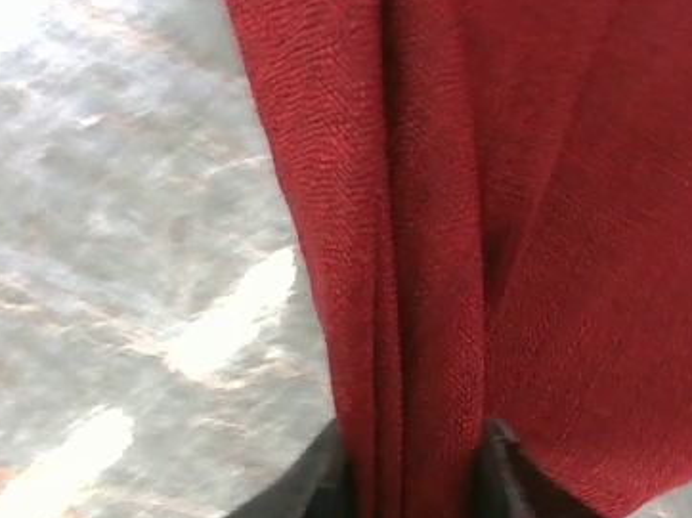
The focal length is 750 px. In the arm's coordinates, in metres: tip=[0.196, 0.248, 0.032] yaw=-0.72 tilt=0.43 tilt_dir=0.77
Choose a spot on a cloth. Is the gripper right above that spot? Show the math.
Cloth: at (654, 153)
Where the gripper would land: (415, 433)
Error right in the picture ≈ 0.048 m
Error up in the picture ≈ 0.051 m
Picture right, in the arm's axes = (cos(yaw), sin(yaw)) = (cos(-0.72), sin(-0.72)) = (0.752, -0.659)
Picture up, in the arm's axes = (-sin(yaw), cos(yaw)) = (0.659, 0.752)
Move = error right × picture right + error up × picture up = 0.048 × (0.752, -0.659) + 0.051 × (0.659, 0.752) = (0.070, 0.007) m
New position = tip + move = (0.196, 0.248) + (0.070, 0.007) = (0.266, 0.255) m
Distance to move = √(0.070² + 0.007²) = 0.070 m
Lined up (within 0.02 m)? 0.070 ≥ 0.02, so no
